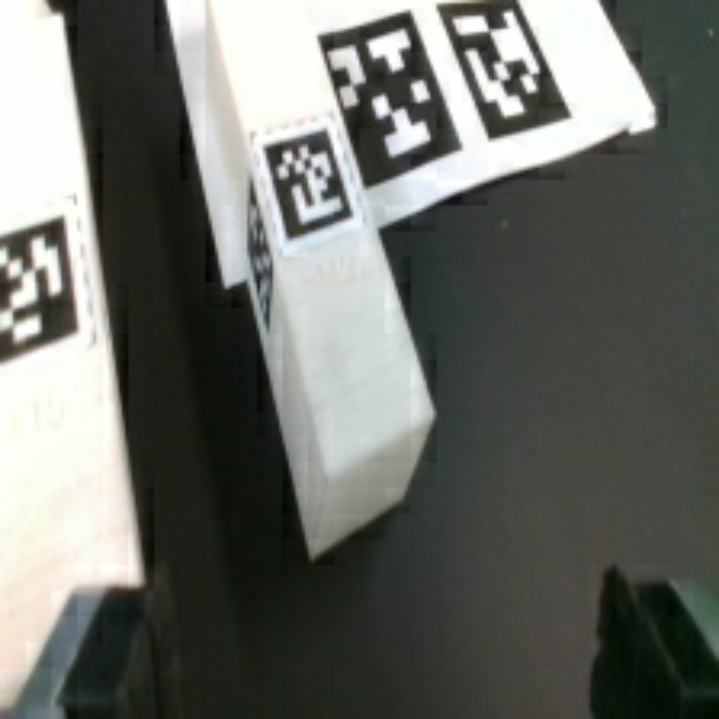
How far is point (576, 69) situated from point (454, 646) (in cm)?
17.5

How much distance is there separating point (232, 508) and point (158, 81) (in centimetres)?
9.8

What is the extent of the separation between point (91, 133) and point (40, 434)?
0.084 metres

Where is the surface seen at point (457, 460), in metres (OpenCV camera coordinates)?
(0.029, 0.019, 0.160)

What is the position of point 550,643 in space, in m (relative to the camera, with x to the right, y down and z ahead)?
(0.054, 0.047, 0.147)

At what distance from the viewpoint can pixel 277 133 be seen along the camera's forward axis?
0.483 ft

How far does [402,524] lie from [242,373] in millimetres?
55

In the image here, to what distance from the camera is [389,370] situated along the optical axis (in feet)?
0.422

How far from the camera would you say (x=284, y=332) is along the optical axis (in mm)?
134

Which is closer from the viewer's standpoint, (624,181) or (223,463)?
(223,463)

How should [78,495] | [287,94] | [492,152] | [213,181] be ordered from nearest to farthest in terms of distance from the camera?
[78,495]
[287,94]
[213,181]
[492,152]

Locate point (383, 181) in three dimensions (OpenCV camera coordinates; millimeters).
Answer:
(7, -37, 191)

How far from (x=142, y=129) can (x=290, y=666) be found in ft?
0.374

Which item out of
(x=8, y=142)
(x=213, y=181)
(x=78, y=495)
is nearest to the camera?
(x=78, y=495)

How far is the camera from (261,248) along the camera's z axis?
0.145m

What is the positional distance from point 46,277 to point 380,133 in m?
0.120

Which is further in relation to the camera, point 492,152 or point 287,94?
point 492,152

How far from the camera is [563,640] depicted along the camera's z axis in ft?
0.487

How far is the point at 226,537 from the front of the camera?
13.7cm

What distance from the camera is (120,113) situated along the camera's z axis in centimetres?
17.5

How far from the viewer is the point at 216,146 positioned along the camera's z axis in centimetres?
17.8

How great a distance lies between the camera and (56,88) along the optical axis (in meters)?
0.138
